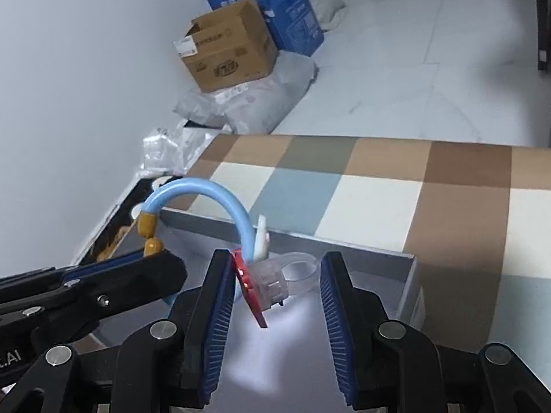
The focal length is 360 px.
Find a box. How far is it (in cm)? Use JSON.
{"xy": [229, 48], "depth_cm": 104.0}
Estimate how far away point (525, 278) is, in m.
0.15
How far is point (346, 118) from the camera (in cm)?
100.2
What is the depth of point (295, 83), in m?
1.12
